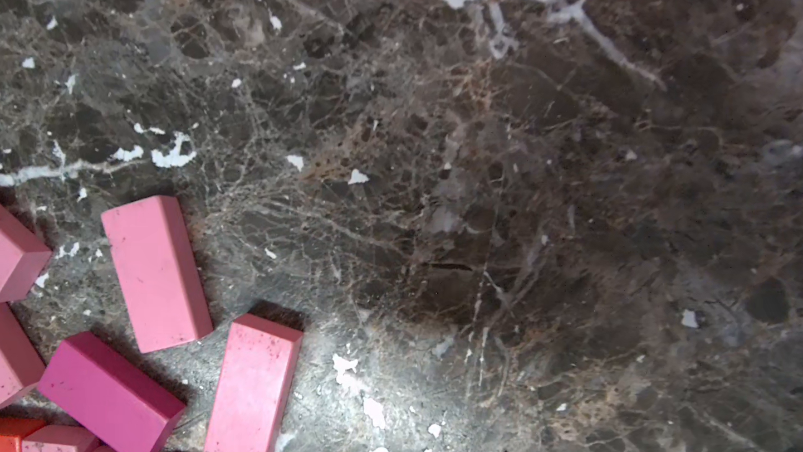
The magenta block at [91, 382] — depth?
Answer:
6.8 in
